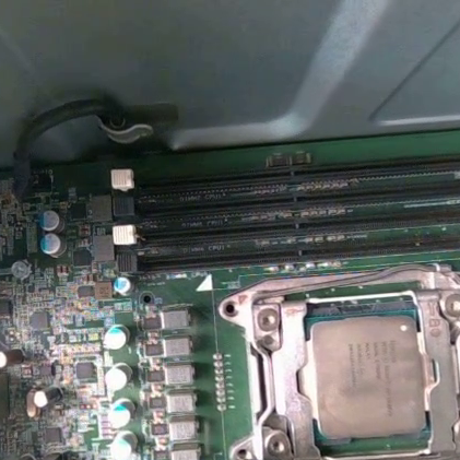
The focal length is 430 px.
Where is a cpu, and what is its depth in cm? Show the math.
Position in the image: (368, 377)
Endpoints: (360, 317), (366, 437)
Span in pixels = sqrt((366 - 360)**2 + (437 - 317)**2) = 120 px
Actual span ~ 4.4 cm
Distance = focal length * actual span / span in pixels = 430 * 4.4 / 120 = 15.8 cm
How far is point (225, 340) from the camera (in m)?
0.167
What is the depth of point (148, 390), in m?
0.167
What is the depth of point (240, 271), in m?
0.168
